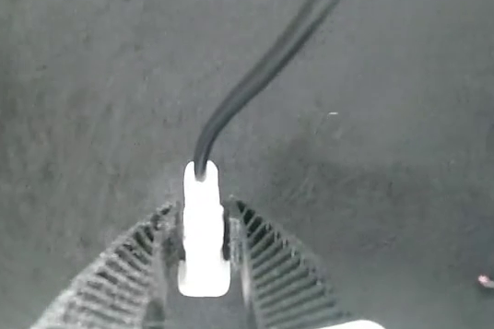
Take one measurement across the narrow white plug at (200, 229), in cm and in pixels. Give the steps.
Real size ≈ 1.2 cm
Opposite edges: (182, 229), (224, 229)
Size in pixels = 224 - 182 = 42 px
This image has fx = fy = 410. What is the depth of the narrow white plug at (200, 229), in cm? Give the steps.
Depth = focal length * real size / size in pixels = 410 * 1.2 / 42 = 11.7 cm
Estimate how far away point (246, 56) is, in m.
0.167
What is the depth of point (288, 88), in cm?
16.7
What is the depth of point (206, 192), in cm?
12.7
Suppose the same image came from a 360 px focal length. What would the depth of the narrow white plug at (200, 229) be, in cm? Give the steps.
Depth = focal length * real size / size in pixels = 360 * 1.2 / 42 = 10.3 cm
